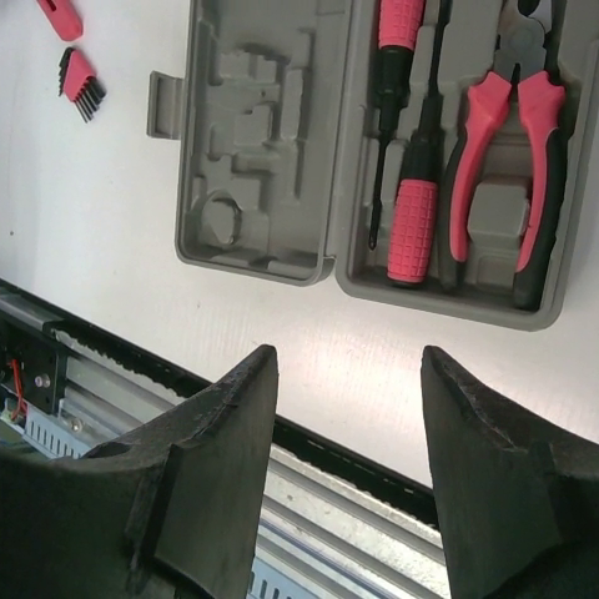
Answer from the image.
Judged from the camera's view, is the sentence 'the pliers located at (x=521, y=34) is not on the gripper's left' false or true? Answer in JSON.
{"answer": "true"}

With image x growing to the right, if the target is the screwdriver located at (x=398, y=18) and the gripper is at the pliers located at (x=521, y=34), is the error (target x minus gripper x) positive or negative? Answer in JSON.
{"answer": "negative"}

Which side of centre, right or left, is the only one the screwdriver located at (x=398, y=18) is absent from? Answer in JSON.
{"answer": "left"}

